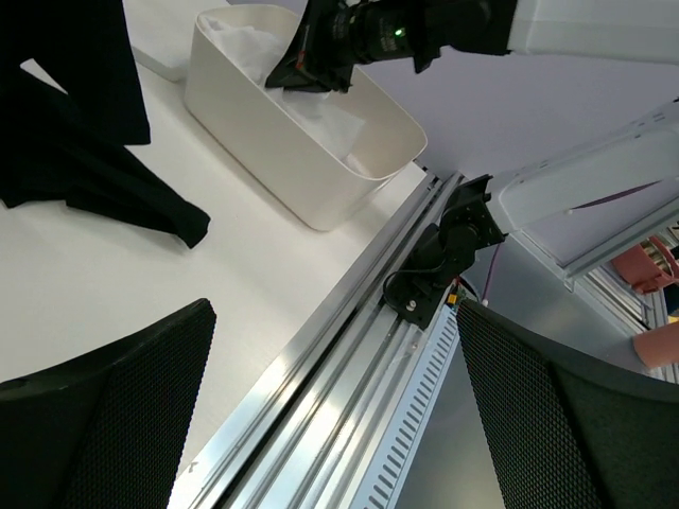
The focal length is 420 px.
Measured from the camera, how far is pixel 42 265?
349mm

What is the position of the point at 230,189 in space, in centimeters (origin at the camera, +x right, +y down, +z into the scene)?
(-13.4, -8.4, 50.3)

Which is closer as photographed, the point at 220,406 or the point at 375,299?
the point at 220,406

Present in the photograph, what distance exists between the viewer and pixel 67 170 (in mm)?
364

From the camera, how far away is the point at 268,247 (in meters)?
0.482

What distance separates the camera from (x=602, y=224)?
73.5 cm

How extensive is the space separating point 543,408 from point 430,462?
1.273 feet

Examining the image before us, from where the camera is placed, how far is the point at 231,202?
1.615 feet

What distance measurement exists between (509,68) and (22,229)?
27.82 inches

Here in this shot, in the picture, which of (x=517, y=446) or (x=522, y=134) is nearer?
(x=517, y=446)

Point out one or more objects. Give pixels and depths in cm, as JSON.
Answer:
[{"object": "bin", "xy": [265, 138], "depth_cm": 47.6}, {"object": "t-shirt", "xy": [318, 116], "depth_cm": 52.6}, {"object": "metal rail", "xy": [337, 308], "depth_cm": 48.6}]

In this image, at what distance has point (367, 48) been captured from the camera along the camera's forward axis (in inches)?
16.40

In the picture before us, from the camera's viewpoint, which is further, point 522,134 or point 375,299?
point 522,134

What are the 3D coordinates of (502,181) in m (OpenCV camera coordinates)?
(0.182, -0.086, 0.466)

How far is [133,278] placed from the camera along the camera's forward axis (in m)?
0.382

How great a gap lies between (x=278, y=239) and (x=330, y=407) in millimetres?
203

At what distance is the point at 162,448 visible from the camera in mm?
108

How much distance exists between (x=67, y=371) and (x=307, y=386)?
0.347m
